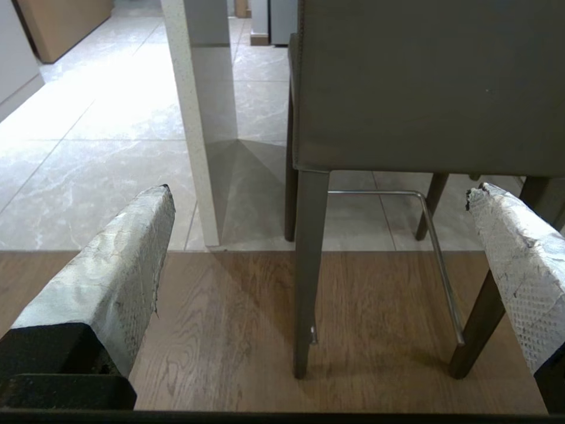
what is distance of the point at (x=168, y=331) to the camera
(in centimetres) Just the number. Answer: 89.0
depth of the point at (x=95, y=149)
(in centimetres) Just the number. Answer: 147.0
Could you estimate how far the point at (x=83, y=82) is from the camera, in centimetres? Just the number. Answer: 193.8
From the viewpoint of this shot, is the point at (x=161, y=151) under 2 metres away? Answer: Yep.
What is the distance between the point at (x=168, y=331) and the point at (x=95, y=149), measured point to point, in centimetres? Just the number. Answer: 89.6
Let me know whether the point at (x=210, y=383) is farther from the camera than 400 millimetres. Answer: Yep.
